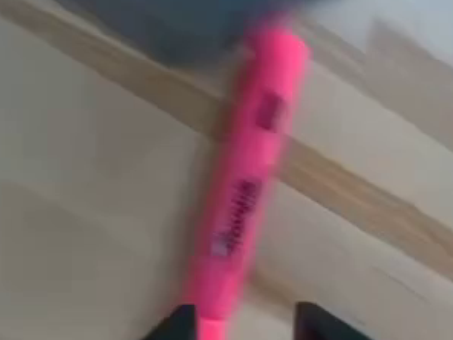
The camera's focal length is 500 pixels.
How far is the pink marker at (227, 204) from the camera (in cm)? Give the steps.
Actual size ≈ 2.0 cm
Edges: (206, 199), (260, 214)
Apparent size = √((260 − 206)² + (214 − 199)²) = 56 px
Distance = focal length × actual size / apparent size = 500 × 2.0 / 56 = 17.9 cm
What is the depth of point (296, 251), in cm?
17.8
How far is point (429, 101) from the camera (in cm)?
18.7
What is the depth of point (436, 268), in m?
0.19
